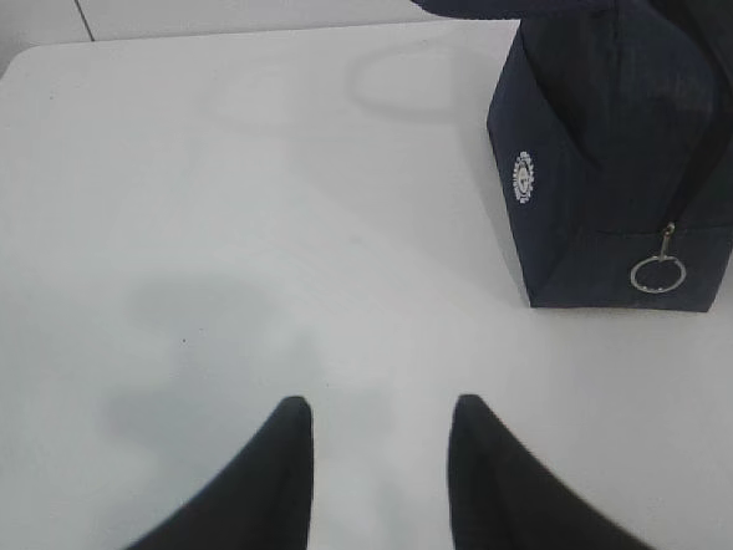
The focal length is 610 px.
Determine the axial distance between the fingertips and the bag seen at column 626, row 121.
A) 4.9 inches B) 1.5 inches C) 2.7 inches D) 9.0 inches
D)
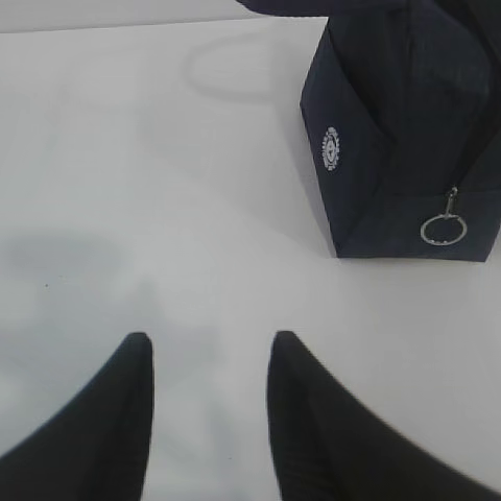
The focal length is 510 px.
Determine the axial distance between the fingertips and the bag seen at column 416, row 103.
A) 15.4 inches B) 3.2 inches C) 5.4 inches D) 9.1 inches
D)
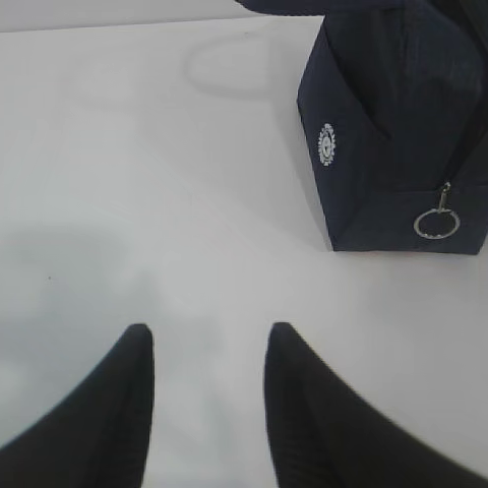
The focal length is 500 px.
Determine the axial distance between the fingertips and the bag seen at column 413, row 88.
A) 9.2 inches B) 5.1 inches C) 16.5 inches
A)
